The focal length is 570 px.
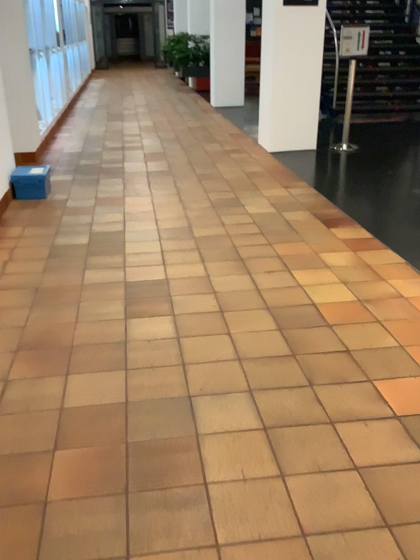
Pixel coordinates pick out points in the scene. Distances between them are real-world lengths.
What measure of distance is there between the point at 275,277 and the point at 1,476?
6.55ft

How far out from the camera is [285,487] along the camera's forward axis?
1.81 m

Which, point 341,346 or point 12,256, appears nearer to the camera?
point 341,346

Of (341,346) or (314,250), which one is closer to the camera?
(341,346)

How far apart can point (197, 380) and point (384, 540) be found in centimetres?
100

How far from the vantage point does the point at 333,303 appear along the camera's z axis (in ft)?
10.0

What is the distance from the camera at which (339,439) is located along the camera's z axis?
2024 millimetres

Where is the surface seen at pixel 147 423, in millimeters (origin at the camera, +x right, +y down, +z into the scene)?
(-236, 541, 2131)

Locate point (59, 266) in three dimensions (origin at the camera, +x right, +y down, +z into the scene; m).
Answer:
(-0.96, -0.09, 3.60)

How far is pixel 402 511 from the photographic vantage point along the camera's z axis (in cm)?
171

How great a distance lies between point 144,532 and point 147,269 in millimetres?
2067

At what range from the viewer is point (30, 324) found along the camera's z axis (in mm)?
2866

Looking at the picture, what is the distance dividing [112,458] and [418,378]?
4.23 feet

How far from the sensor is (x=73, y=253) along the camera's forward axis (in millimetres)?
3825

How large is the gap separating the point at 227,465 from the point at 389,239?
2.61m

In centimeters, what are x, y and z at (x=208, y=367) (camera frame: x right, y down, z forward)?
(-1, 38, 249)

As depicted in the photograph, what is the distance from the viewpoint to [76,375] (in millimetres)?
2439

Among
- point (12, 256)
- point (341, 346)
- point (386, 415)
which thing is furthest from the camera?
point (12, 256)

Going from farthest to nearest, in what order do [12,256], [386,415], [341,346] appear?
[12,256], [341,346], [386,415]

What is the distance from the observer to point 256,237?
4.11m

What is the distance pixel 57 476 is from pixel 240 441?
64 cm

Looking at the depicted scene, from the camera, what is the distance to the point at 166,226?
14.2 feet
